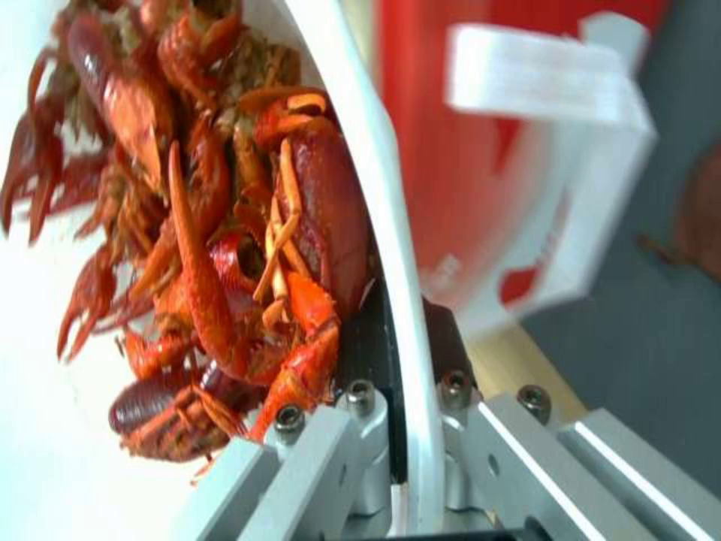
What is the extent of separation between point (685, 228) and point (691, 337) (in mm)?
71

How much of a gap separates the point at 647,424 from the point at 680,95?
0.741 feet

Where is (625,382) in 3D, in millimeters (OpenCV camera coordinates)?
(265, 82, 365)

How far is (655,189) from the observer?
32.4 centimetres

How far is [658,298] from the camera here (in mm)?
332

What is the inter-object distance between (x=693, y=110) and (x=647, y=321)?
140mm

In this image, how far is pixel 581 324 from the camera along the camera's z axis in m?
0.395

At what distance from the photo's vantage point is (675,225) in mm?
315

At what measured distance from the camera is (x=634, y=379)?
358 millimetres

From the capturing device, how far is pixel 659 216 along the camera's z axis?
324mm

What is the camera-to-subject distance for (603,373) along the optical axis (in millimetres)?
382

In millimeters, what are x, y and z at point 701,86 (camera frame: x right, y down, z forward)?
(270, -110, 290)

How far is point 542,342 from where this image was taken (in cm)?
43.6

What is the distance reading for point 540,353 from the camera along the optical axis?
1.445 feet

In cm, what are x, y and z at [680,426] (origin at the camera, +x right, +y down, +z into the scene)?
(28.9, 10.4, 33.1)
